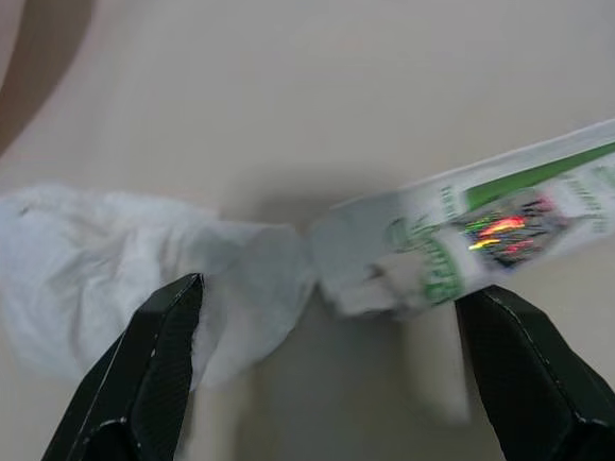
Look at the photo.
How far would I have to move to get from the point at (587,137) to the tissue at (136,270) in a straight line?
About 4.9 inches apart.
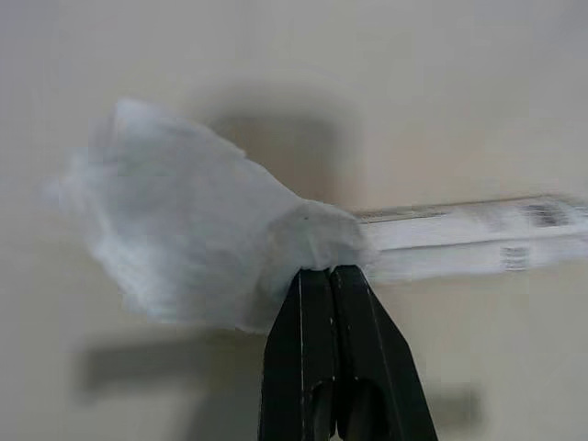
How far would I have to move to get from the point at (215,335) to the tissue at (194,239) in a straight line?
About 1.0 inches apart.
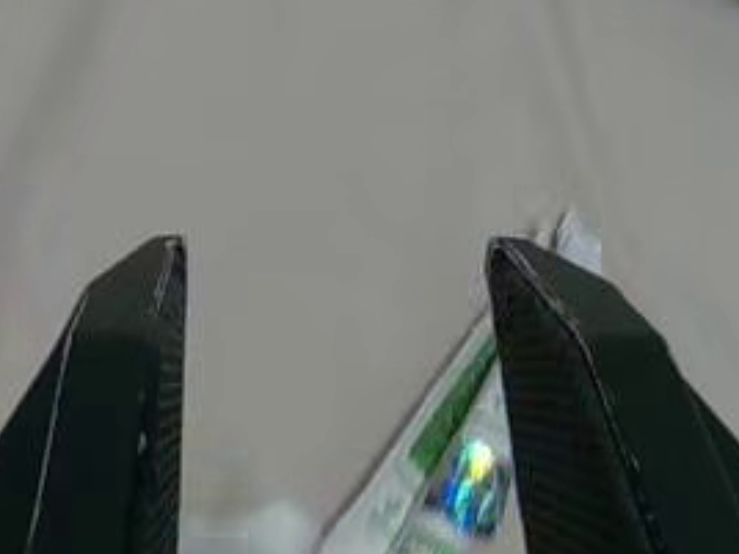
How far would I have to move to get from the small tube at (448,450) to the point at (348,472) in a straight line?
About 1.2 inches apart.
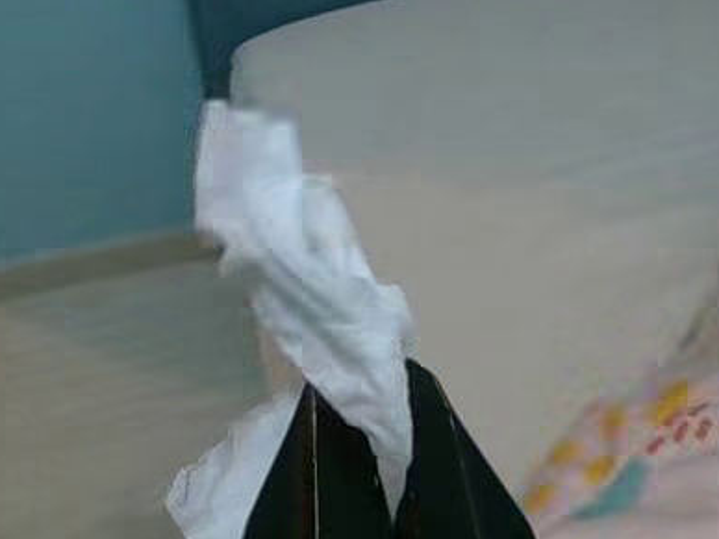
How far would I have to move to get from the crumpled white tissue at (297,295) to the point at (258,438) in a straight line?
About 1.1 inches apart.
